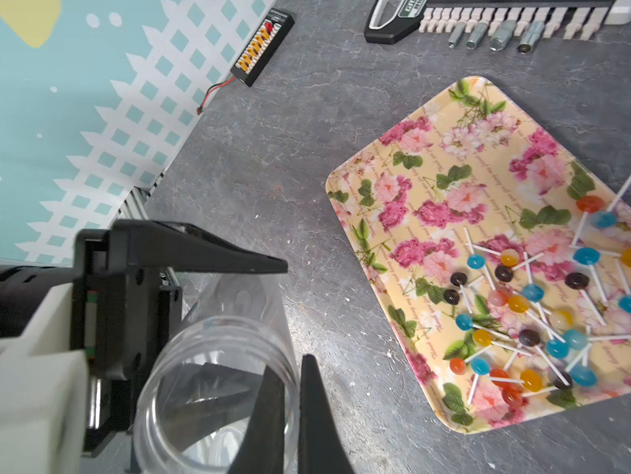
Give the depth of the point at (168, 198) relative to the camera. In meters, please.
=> From the lens, the point at (168, 198) is about 0.566 meters away.
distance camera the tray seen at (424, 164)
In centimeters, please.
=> The distance between the lens and the tray seen at (424, 164) is 34.0 centimeters.
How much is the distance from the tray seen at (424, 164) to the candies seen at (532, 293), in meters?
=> From the tray seen at (424, 164) to the candies seen at (532, 293) it is 0.162 meters.
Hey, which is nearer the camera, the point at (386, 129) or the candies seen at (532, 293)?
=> Weighing the point at (386, 129) against the candies seen at (532, 293) for camera distance, the nearer is the candies seen at (532, 293).
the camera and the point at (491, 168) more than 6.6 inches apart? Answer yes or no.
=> Yes.
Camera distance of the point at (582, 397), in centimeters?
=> Relative to the camera, the point at (582, 397) sits at a depth of 24.0 centimeters.
